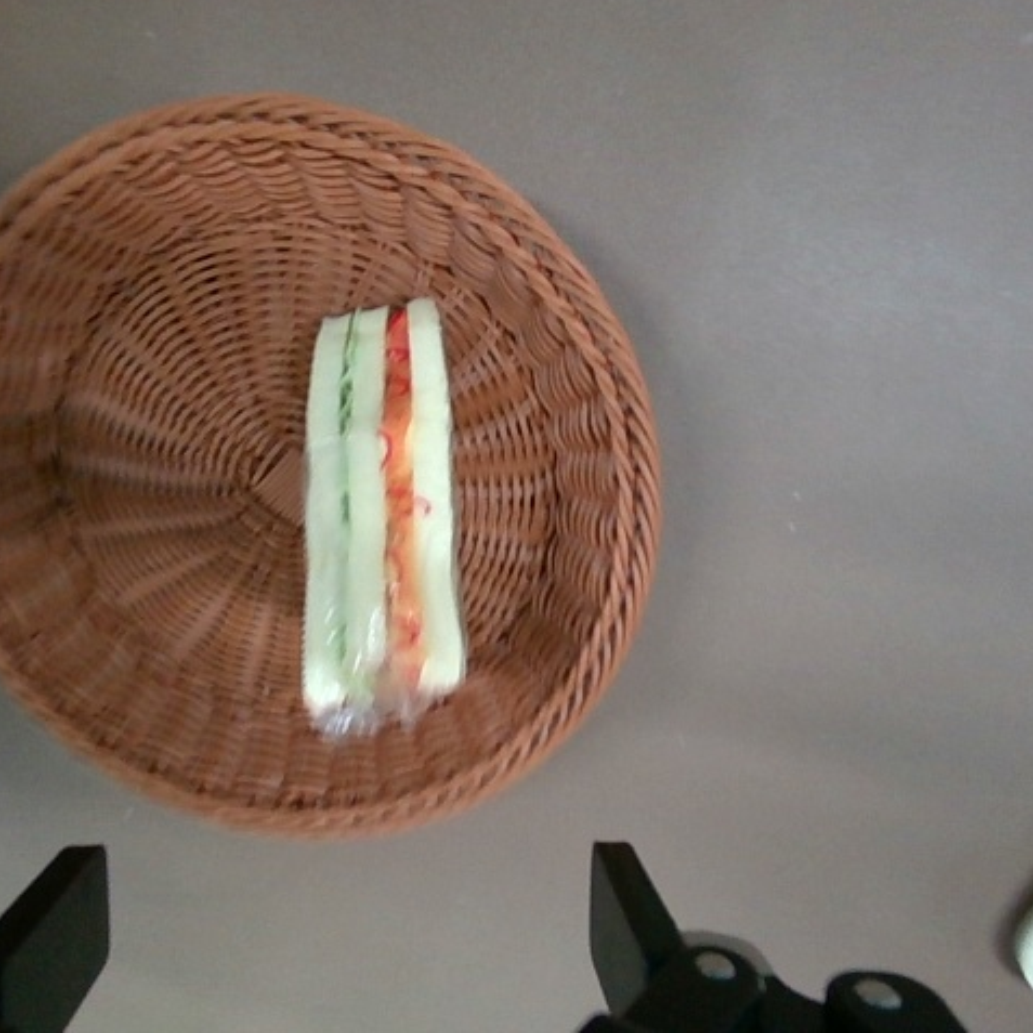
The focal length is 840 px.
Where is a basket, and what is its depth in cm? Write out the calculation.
Location: (111, 360)
Opposite edges: (171, 802), (397, 124)
Size in pixels = √((397 - 171)² + (802 - 124)²) = 715 px
Physical size ≈ 28.6 cm
Distance from the camera = focal length · physical size / size in pixels = 840 · 28.6 / 715 = 33.6 cm
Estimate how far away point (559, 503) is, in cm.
35.1
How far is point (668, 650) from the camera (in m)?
0.381
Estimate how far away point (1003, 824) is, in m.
0.394
